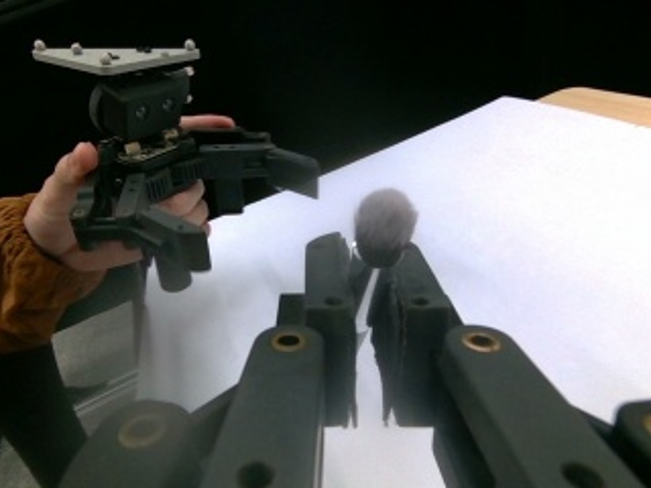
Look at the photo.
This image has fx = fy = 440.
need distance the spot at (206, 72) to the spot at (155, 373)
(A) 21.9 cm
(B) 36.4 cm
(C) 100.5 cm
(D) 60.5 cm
(D) 60.5 cm
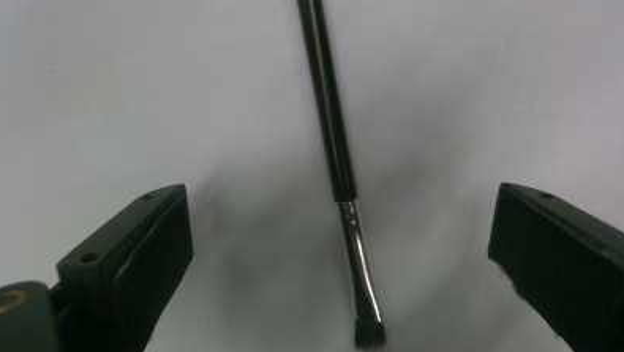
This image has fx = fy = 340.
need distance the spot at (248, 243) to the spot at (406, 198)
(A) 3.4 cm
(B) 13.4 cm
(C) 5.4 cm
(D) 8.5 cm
(C) 5.4 cm
